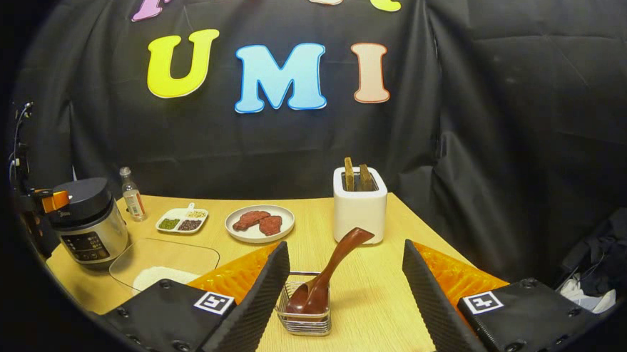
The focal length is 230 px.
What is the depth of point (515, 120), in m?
0.713
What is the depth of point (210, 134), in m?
0.772
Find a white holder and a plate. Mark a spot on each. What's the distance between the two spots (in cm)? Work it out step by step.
White holder: at (359, 206), depth ≈ 48.9 cm
Plate: at (251, 235), depth ≈ 53.7 cm
Difference across the image ≈ 30.7 cm
Depth difference = 53.7 − 48.9 = 4.8 cm
Distance = √(difference across the image² + depth difference²) = √(30.7² + 4.8²) = 31.1 cm
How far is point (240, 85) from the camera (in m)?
0.782
